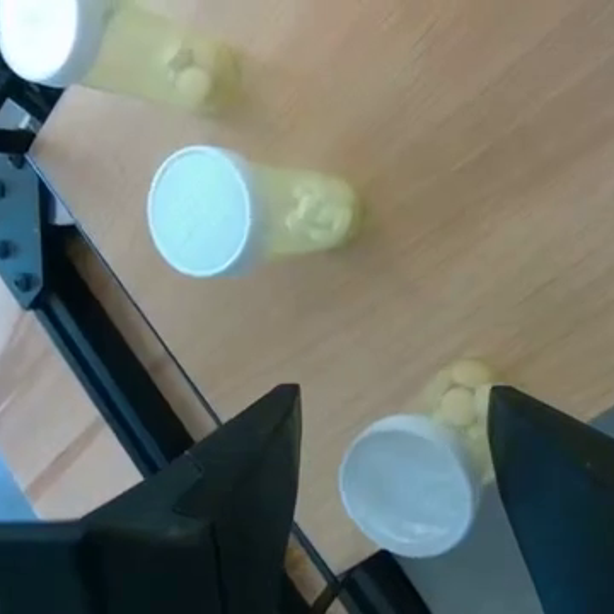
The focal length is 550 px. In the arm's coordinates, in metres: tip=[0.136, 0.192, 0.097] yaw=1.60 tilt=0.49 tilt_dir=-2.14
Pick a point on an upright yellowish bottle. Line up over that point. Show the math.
Upright yellowish bottle: at (411, 486)
Where the gripper would land: (397, 408)
Gap right in the picture ≈ 0.006 m
Gap up in the picture ≈ -0.013 m
Picture right, in the arm's axes = (cos(yaw), sin(yaw)) = (cos(1.60), sin(1.60)) = (-0.029, 1.000)
Picture up, in the arm's axes = (-sin(yaw), cos(yaw)) = (-1.000, -0.029)
Move = gap right * picture right + gap up * picture up = 0.006 * (-0.029, 1.000) + (-0.013) * (-1.000, -0.029) = (0.013, 0.006) m
Target = tip + move = (0.136, 0.192) + (0.013, 0.006) = (0.149, 0.198) m
Length of the move = sqrt(0.013^2 + 0.006^2) = 0.014 m
Lined up to begin with (within 0.02 m)? 0.014 < 0.02, so yes
